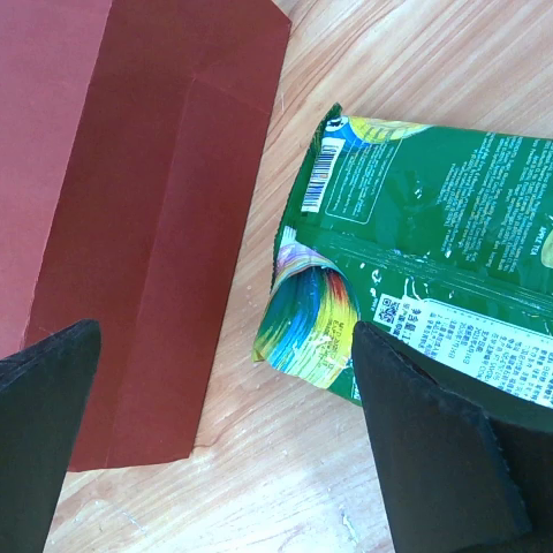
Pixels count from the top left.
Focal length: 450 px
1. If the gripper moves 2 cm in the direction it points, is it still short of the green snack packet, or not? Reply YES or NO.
YES
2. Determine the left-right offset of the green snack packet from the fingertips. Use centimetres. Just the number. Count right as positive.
9.2
